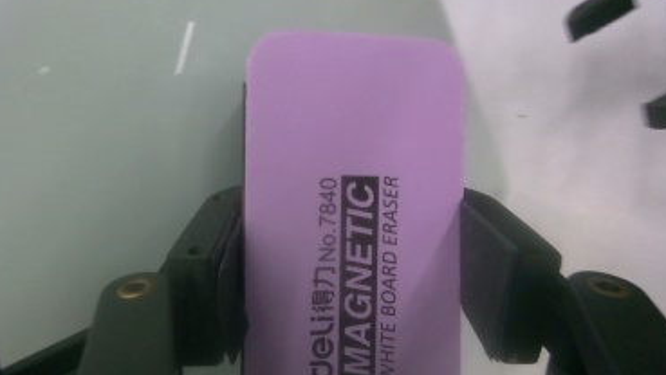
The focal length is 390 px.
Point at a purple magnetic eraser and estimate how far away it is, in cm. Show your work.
Pixel: (354, 103)
Edge pixels: (244, 219), (457, 222)
Size in pixels = sqrt((457 - 244)**2 + (222 - 219)**2) = 213 px
Actual size ~ 4.4 cm
Depth = focal length * actual size / size in pixels = 390 * 4.4 / 213 = 8.1 cm
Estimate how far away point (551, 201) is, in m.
0.258
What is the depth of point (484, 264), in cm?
7.4
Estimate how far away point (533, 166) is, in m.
0.276
